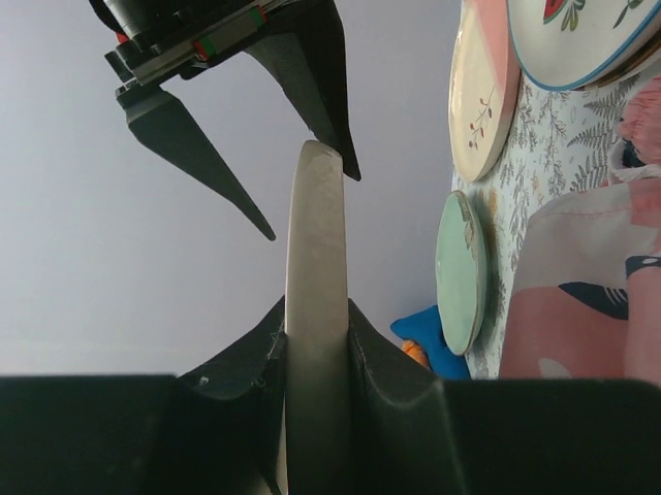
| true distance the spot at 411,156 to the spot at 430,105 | 7.6 cm |
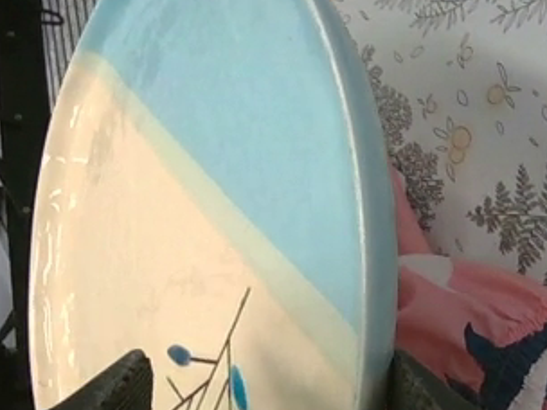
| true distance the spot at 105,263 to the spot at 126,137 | 4.6 cm |
